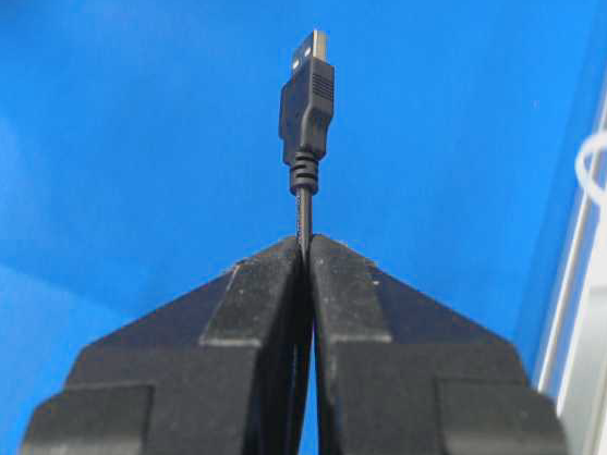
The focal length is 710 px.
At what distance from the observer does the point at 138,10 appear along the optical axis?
0.291 m

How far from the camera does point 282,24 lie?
293mm

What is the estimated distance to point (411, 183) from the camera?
0.877ft

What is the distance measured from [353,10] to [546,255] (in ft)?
0.421

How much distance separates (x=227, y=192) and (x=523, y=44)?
0.462ft

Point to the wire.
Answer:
[307,108]

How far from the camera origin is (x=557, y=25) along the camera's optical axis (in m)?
0.302

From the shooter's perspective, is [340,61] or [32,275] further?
[340,61]

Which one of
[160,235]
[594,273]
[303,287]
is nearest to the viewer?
[303,287]

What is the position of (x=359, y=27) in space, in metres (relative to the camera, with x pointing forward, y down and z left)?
(0.295, -0.083, -0.023)

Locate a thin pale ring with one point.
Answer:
(582, 162)

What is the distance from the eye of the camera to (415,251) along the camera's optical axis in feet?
0.842

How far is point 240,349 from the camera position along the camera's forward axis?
9.1 cm

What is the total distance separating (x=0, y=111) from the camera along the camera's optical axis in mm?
265

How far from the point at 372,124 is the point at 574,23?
104mm

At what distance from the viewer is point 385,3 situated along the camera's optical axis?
0.987ft

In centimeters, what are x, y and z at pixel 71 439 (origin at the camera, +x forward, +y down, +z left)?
(7.0, 2.1, 2.3)

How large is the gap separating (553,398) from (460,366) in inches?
5.86

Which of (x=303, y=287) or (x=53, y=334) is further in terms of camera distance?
(x=53, y=334)
